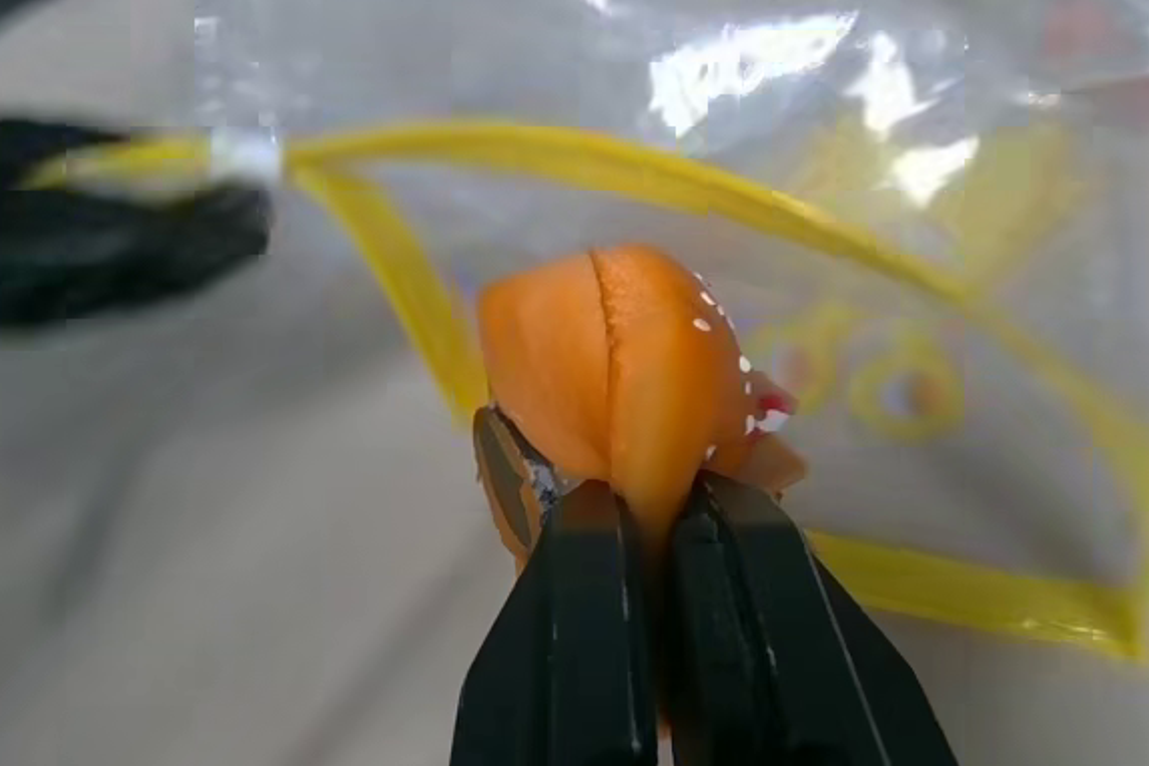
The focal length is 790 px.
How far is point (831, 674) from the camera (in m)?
0.061
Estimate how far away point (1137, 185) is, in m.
0.157
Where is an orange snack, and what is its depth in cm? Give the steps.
Position in the image: (622, 373)
Endpoints: (545, 456), (728, 319)
Span in pixels = √((728 − 545)² + (456 − 319)²) = 229 px
Physical span ≈ 2.6 cm
Depth = focal length × physical span ÷ span in pixels = 790 × 2.6 ÷ 229 = 9.0 cm
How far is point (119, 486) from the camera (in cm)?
18.9
